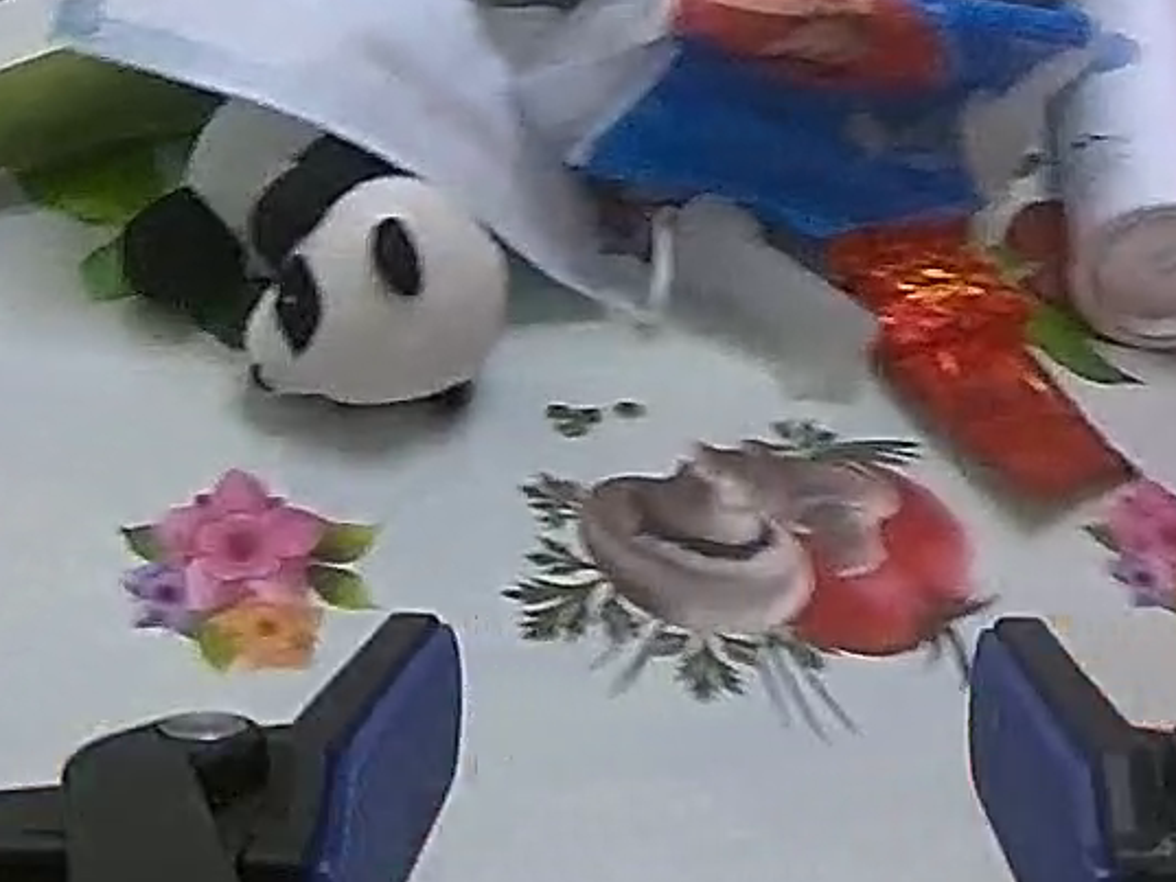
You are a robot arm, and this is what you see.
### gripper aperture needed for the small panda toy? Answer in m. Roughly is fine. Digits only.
0.06

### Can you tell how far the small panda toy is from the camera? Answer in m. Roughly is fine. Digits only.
0.38

